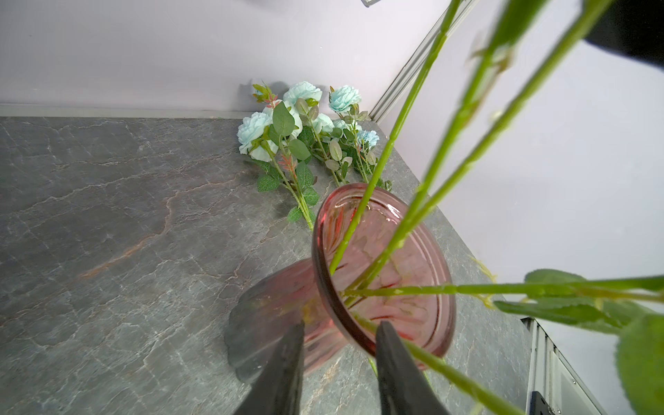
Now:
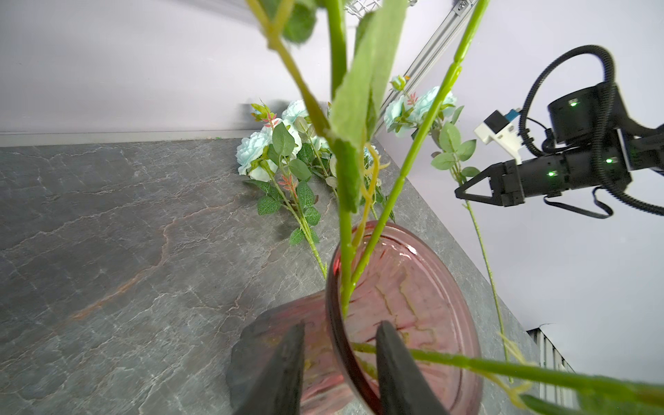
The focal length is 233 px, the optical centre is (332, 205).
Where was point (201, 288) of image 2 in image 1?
[201, 258]
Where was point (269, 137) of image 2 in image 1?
[270, 117]
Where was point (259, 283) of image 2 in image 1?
[258, 256]
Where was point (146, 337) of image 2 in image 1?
[149, 297]
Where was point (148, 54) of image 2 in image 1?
[151, 30]
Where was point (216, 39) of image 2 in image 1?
[218, 17]
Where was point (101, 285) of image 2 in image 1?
[108, 249]
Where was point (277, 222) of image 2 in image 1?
[277, 201]
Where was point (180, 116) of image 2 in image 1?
[183, 95]
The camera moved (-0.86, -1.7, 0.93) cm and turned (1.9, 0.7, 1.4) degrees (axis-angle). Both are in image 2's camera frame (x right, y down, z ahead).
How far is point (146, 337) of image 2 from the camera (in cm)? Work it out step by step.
Same point in image 1: (149, 297)
Lens distortion: small, but non-square pixels can throw off triangulation
Depth ≈ 21.9 cm
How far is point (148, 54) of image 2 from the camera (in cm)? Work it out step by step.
Same point in image 1: (151, 30)
Lens distortion: small, but non-square pixels can throw off triangulation
Depth ≈ 30.3 cm
